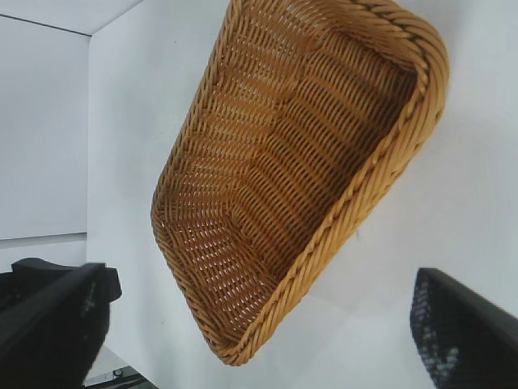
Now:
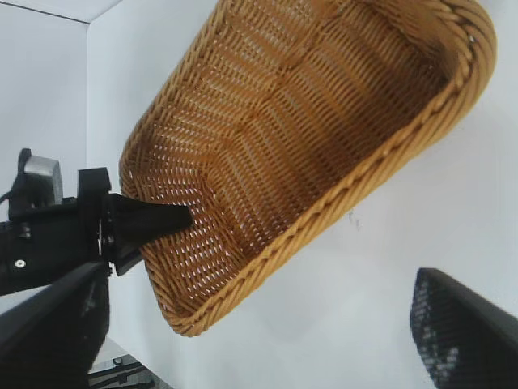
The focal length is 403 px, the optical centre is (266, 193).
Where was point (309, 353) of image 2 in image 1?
[314, 368]
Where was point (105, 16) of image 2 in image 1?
[107, 29]
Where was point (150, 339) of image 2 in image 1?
[152, 352]
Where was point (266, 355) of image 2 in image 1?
[271, 370]
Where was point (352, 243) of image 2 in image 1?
[357, 257]
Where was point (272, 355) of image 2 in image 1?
[277, 370]
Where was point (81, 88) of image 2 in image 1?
[83, 101]
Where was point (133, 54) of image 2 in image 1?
[135, 67]
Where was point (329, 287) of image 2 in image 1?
[334, 301]
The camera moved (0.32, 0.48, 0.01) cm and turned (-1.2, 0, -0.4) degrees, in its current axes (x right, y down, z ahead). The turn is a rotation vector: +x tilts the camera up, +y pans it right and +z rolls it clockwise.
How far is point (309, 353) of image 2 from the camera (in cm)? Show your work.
In image 1: (314, 368)
Lens distortion: small
Corrected for the turn = (314, 368) rotated by (1.2, 0, 0.4) degrees = (312, 358)
Parallax in y = 358 - 353 = 5 px, too small to triangulate
Depth by eye ≈ 36.0 cm
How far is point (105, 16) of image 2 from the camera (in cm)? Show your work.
In image 1: (107, 29)
Lens distortion: small
Corrected for the turn = (107, 29) rotated by (1.2, 0, 0.4) degrees = (107, 18)
Parallax in x = 107 - 105 = 2 px, too small to triangulate
Depth by eye ≈ 70.9 cm
